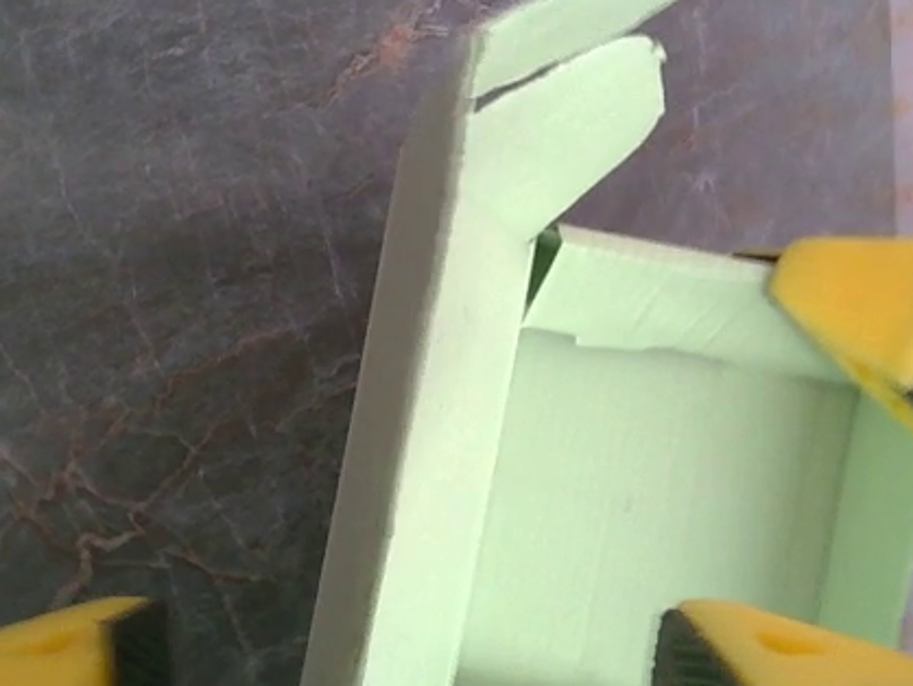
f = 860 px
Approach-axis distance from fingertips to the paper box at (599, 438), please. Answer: Around 11.4 cm to go.
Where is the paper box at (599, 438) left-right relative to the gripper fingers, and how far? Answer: My estimate is 4.7 cm right.
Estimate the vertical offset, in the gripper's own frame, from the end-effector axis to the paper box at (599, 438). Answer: You'd move 5.0 cm down.
